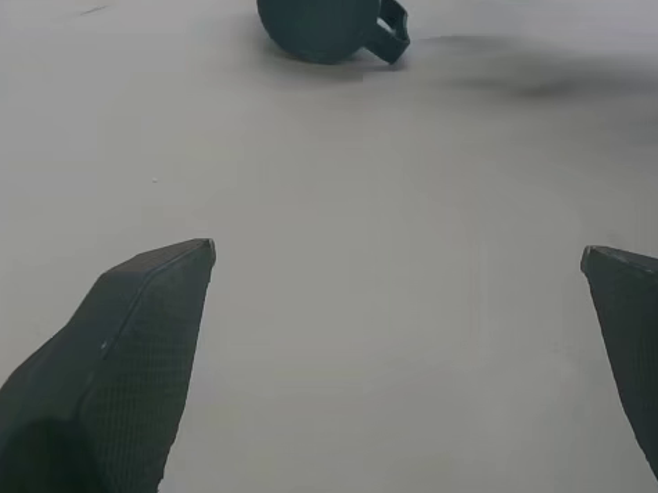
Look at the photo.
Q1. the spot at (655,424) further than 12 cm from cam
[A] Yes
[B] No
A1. B

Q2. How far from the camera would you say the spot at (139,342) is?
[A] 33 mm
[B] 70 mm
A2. B

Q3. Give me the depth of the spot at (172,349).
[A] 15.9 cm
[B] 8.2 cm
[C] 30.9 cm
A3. B

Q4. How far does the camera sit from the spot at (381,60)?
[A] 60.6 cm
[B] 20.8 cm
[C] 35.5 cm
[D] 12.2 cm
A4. C

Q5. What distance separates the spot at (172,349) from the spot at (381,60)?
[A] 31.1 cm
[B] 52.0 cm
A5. A

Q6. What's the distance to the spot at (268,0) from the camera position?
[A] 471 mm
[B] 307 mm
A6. B

